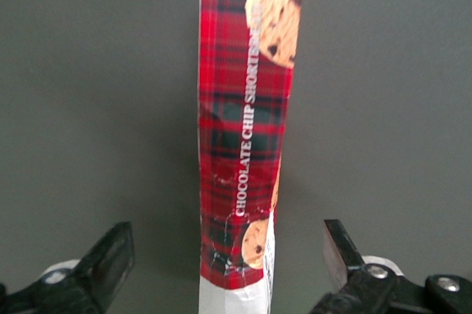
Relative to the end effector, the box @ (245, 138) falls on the right.
